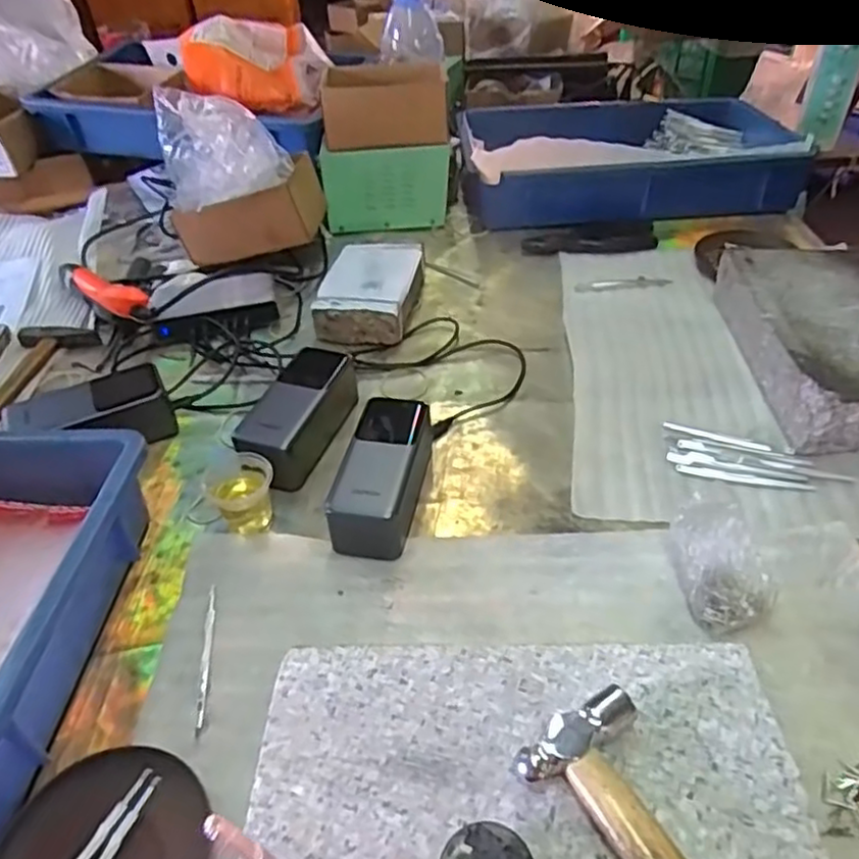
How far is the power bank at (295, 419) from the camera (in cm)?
59.1
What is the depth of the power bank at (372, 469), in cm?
53.7
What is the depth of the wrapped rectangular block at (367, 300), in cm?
74.7
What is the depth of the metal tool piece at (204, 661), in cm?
44.4
